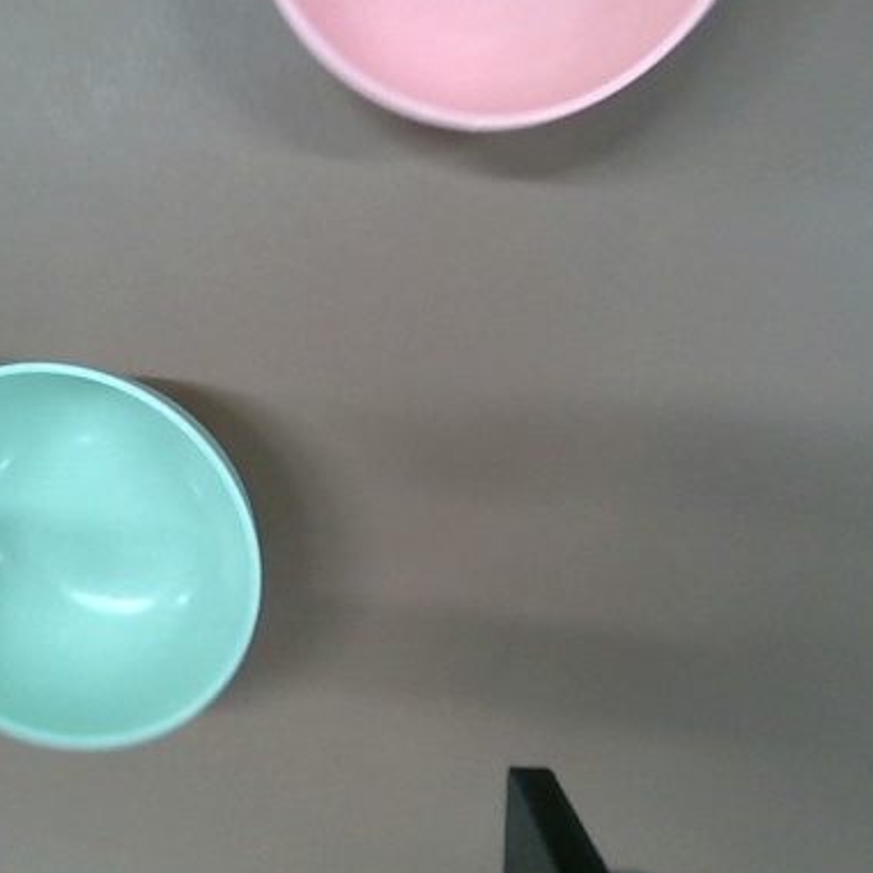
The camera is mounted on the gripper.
One statement says the green bowl near [65, 561] is right of the image centre; another says it is left. Which should be accepted, the second or the first? the second
If this image were projected onto a see-through screen, is the green bowl near [65, 561] on the left or right for viewers behind the screen? right
